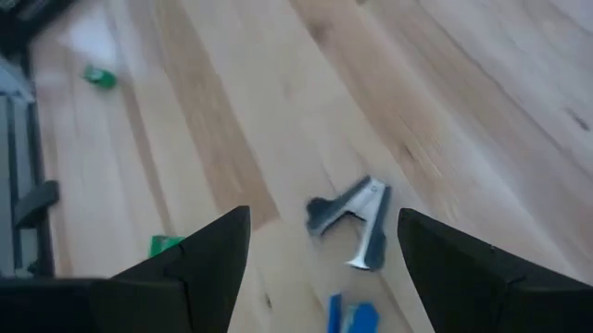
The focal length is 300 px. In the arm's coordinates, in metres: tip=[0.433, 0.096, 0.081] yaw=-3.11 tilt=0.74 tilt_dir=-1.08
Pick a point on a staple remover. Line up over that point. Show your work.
Staple remover: pixel (372, 200)
Where the gripper would land: (362, 233)
Error right in the image ≈ 0.006 m
Error up in the image ≈ 0.020 m
Image right, in the arm's axes = (cos(yaw), sin(yaw)) = (cos(-3.11), sin(-3.11)) = (-1.000, -0.032)
Image up, in the arm's axes = (-sin(yaw), cos(yaw)) = (0.032, -1.000)
Move = error right × image right + error up × image up = 0.006 × (-1.000, -0.032) + 0.020 × (0.032, -1.000) = (-0.005, -0.020) m
New position = tip + move = (0.433, 0.096) + (-0.005, -0.020) = (0.428, 0.076) m
Length of the move = √((-0.005)² + (-0.020)²) = 0.021 m
Lined up before moving (within 0.02 m)? 0.021 ≥ 0.02, so no
